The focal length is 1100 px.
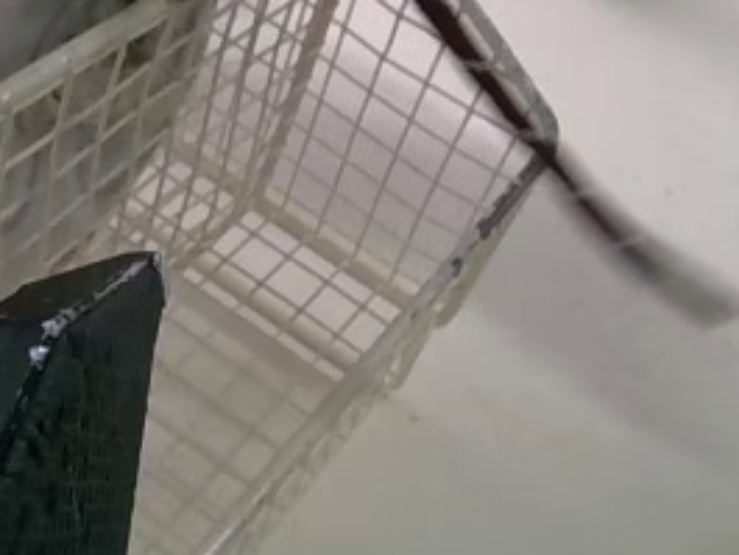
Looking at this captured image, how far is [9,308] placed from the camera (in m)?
0.080

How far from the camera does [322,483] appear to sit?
0.305 meters

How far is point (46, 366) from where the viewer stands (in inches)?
2.91

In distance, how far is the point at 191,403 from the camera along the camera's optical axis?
30.9 centimetres

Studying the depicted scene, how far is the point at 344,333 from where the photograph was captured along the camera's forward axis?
0.341 metres

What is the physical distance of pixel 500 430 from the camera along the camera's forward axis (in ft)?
1.104

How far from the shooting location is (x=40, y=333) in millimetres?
76

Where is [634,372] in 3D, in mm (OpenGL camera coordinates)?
(88, -31, -368)

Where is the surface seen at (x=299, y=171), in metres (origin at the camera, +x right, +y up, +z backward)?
(-0.023, 0.037, -0.373)

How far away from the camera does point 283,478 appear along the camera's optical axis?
0.282 m

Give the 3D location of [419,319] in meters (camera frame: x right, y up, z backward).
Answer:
(0.013, -0.010, -0.281)

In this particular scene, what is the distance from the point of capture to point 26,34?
0.179m

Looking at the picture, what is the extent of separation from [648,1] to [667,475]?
28.2 centimetres
